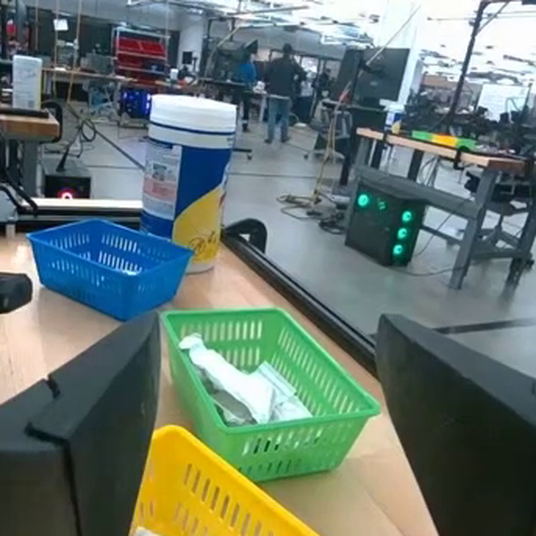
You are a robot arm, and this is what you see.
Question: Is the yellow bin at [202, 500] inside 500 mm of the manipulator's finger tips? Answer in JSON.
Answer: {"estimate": true}

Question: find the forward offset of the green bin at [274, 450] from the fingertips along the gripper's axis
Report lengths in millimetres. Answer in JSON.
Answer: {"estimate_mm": 174}

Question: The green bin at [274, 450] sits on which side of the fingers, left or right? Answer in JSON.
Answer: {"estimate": "right"}

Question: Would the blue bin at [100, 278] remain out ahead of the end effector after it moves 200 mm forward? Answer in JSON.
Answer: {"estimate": true}

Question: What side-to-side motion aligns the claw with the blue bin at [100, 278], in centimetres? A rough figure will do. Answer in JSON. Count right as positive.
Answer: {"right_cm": -13}

